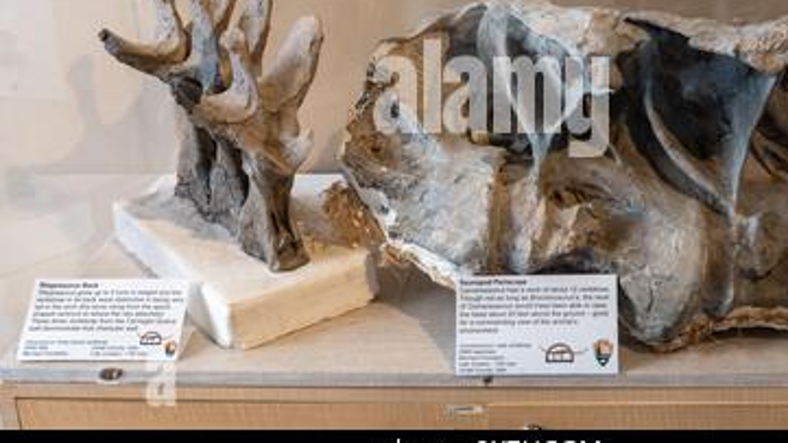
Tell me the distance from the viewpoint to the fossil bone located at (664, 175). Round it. approx. 160 centimeters
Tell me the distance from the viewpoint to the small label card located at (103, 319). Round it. approx. 161 centimeters
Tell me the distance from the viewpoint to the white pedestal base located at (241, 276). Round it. approx. 165 centimeters
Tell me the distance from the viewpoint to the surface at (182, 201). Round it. approx. 181 centimeters
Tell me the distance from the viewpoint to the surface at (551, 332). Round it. approx. 155 centimeters
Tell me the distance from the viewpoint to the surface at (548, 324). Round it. approx. 155 centimeters
